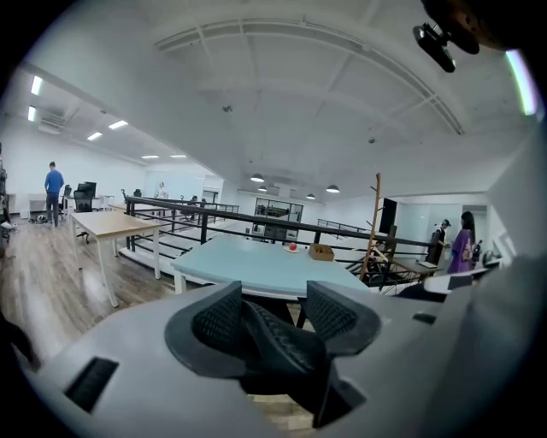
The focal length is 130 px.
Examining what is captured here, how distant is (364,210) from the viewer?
5.013 m

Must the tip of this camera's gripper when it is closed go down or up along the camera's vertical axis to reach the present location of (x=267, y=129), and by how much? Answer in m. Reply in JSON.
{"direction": "up", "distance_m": 2.767}

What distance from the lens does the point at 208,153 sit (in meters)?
3.430

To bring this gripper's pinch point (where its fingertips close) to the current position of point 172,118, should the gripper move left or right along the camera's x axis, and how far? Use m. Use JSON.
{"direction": "left", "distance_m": 1.924}

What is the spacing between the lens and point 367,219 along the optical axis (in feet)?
15.619

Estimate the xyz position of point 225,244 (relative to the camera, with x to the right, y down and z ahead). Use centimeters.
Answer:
(-43.6, 24.6, 113.8)

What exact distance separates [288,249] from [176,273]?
0.967m

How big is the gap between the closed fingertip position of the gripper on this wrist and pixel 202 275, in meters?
0.674

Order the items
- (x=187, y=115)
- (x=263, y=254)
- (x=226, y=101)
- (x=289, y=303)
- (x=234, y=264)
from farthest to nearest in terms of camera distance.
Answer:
(x=226, y=101) → (x=187, y=115) → (x=289, y=303) → (x=263, y=254) → (x=234, y=264)

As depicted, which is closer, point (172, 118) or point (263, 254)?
point (263, 254)

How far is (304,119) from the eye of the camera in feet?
9.385

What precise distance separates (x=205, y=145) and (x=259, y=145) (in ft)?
6.616

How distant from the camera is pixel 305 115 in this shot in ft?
8.858

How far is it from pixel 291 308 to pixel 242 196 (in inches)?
302.99

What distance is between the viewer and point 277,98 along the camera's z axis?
91.07 inches

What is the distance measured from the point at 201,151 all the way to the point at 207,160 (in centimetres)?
45.8

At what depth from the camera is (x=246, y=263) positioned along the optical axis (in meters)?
0.820

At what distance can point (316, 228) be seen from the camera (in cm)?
148.2

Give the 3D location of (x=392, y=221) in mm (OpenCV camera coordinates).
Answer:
(4915, 143, 4132)

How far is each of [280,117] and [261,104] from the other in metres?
0.640

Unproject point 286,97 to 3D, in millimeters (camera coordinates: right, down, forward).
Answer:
(321, -2681, 2256)

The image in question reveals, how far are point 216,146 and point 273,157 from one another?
2.453 meters

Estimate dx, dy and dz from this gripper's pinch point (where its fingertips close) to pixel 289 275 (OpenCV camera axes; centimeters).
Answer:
(9.8, 30.6, 65.3)

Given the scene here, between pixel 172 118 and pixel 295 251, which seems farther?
pixel 172 118

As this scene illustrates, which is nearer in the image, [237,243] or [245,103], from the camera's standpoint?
[237,243]

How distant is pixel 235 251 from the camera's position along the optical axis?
3.257ft

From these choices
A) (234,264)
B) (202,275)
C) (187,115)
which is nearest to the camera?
(202,275)
